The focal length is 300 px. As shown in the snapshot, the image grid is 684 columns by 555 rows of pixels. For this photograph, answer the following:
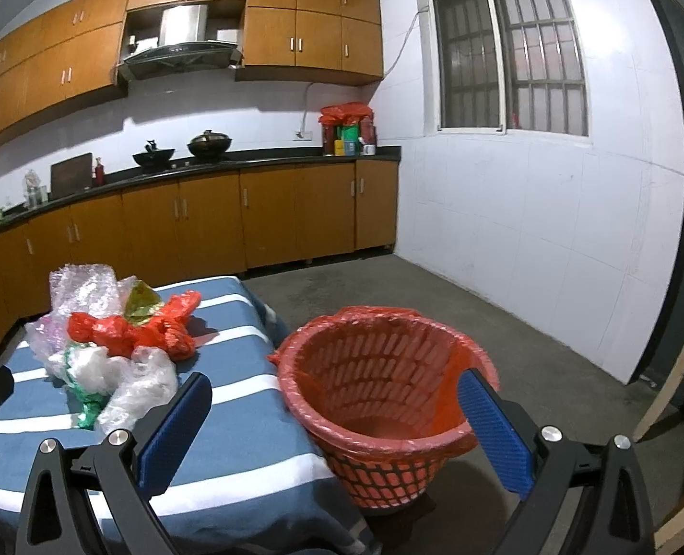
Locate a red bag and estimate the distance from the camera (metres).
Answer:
(379, 385), 0.516 metres

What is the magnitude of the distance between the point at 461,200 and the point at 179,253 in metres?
1.763

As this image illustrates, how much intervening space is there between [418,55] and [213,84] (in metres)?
1.543

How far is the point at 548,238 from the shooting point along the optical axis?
1.178m

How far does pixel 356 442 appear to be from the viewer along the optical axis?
249mm

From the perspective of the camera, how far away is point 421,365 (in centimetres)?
48.1

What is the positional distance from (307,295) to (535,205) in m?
1.344

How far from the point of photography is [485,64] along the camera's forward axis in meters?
1.380

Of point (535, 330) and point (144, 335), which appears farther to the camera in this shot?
point (535, 330)

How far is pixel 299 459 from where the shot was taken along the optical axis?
0.231 metres

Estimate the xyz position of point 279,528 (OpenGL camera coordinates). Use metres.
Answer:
(-0.053, -0.218, -0.183)

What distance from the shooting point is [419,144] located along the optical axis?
6.115ft

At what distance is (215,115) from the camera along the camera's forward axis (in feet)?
6.194

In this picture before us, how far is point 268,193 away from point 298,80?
1137mm

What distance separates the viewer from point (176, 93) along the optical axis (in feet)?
5.499

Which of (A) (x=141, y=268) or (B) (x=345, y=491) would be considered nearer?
(B) (x=345, y=491)

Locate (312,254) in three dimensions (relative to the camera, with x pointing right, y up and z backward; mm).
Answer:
(-209, 160, -2059)

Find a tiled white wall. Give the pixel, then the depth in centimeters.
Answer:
[528,226], 127.6 centimeters

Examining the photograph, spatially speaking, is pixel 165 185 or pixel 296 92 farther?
pixel 296 92
